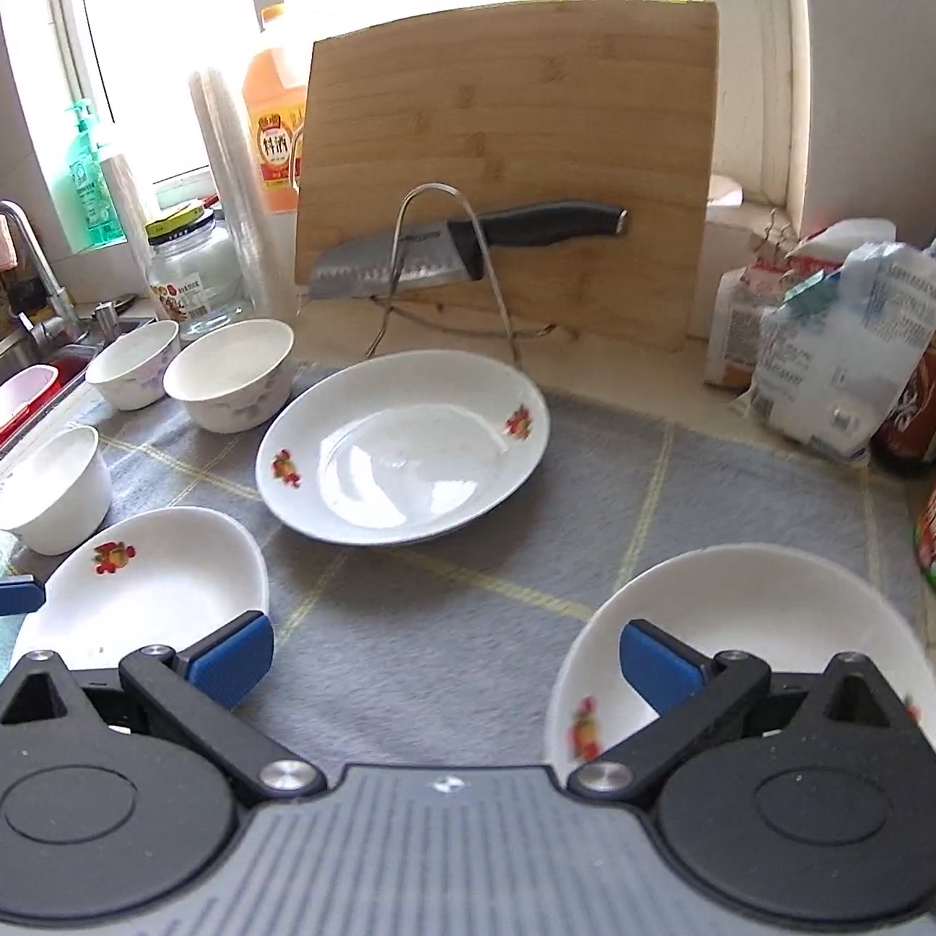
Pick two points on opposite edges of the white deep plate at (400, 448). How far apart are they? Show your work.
Real size ≈ 17.7 cm
Edge pixels: (257, 484), (548, 412)
Apparent size = √((548 - 257)² + (484 - 412)²) = 300 px
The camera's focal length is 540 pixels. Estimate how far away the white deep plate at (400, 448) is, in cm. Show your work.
Depth = focal length · real size / apparent size = 540 · 17.7 / 300 = 31.9 cm
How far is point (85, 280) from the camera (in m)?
0.793
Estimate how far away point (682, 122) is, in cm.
25.0
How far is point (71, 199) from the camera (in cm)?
68.2
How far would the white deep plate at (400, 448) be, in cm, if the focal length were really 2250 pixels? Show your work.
Depth = focal length · real size / apparent size = 2250 · 17.7 / 300 = 132.8 cm
